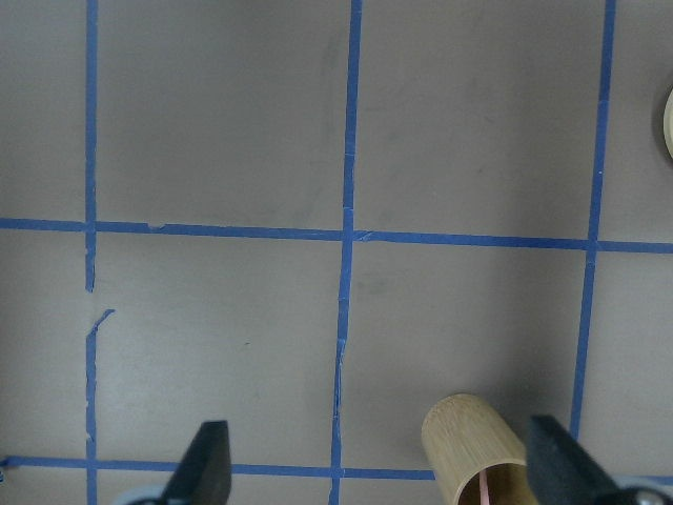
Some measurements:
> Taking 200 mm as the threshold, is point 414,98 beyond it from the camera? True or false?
True.
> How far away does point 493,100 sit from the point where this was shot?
About 453 mm from the camera.
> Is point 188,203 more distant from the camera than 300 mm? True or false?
True.
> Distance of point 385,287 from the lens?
It's about 468 mm away.
